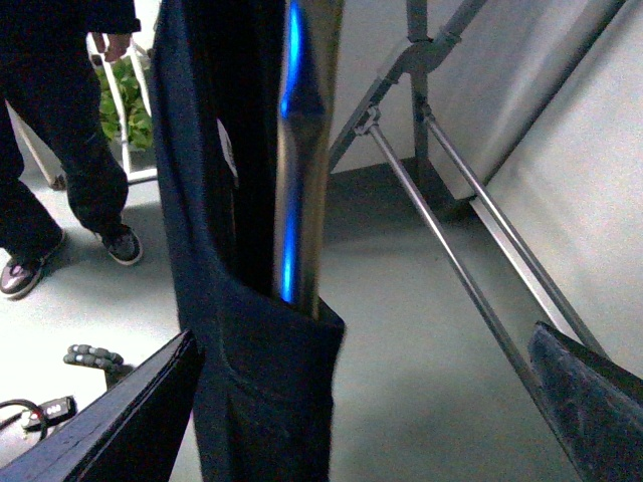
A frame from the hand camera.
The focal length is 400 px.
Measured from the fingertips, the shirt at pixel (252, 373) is 3 cm away.
